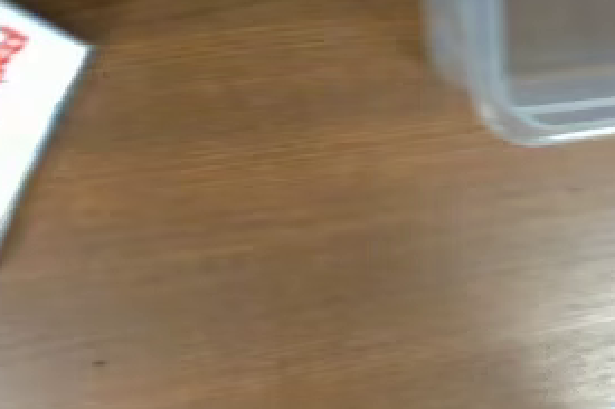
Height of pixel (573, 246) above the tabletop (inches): 0.0
